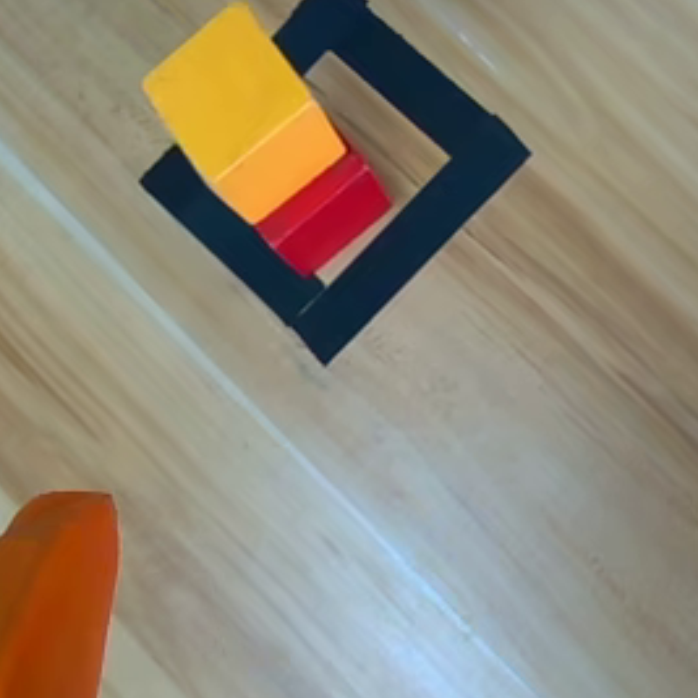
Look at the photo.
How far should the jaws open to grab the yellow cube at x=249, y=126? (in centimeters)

~3.7cm.

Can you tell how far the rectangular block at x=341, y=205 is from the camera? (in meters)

~0.331m.

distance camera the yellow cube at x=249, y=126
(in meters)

~0.286m.

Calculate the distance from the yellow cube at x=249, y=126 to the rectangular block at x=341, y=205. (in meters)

~0.052m.

